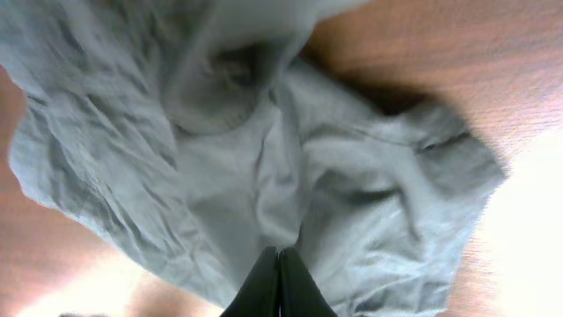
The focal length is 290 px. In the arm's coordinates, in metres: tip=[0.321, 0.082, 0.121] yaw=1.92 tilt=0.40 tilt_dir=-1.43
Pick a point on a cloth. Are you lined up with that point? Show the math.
Cloth: pixel (196, 145)
Going straight down, the gripper lands at: (346, 152)
Gap right in the picture ≈ -0.129 m
Gap up in the picture ≈ -0.009 m (measured in the arm's xy plane; from this camera angle, the point appears above the landing spot)
Picture right, in the arm's axes = (cos(yaw), sin(yaw)) = (cos(1.92), sin(1.92)) = (-0.342, 0.940)
Picture up, in the arm's axes = (-sin(yaw), cos(yaw)) = (-0.940, -0.342)
Move = gap right × picture right + gap up × picture up = -0.129 × (-0.342, 0.940) + (-0.009) × (-0.940, -0.342) = (0.053, -0.118) m
New position = tip + move = (0.321, 0.082) + (0.053, -0.118) = (0.374, -0.036) m
Length of the move = √(0.053² + (-0.118)²) = 0.129 m
Lined up (within 0.02 m)? 0.129 ≥ 0.02, so no
